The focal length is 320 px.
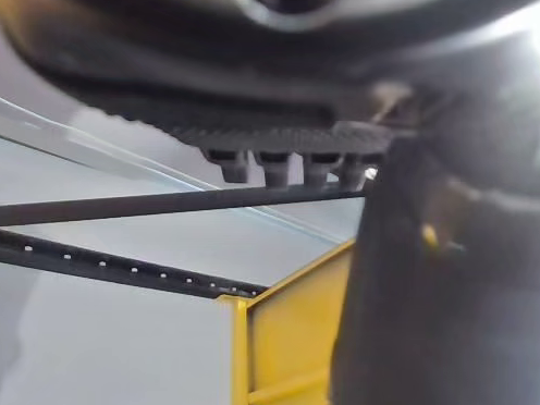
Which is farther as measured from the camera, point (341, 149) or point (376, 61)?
point (341, 149)

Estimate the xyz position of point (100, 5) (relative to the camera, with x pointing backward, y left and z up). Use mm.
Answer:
(-44, 21, 24)

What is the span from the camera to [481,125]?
4.9 centimetres

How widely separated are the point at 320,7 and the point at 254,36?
0.010m

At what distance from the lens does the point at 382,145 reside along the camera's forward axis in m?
0.060

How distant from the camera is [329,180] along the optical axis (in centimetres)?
23.5

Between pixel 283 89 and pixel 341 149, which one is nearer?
pixel 283 89

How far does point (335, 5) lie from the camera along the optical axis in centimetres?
4.3

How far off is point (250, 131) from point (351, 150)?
0.077 feet

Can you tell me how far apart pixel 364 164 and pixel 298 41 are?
5.6 centimetres

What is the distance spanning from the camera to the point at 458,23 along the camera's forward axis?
4.1 centimetres

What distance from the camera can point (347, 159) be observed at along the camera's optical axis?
0.279ft

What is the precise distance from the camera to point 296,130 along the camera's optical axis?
0.187 ft

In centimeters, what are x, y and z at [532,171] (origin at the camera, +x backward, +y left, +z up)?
(-4.3, -3.7, 0.4)

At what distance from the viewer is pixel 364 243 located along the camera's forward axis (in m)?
0.060

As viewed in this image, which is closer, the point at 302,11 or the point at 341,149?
the point at 302,11

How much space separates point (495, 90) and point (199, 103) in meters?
0.043

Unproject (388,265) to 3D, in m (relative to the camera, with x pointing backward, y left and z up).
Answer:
(-0.055, -0.021, -0.011)

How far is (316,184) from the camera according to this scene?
19.5cm
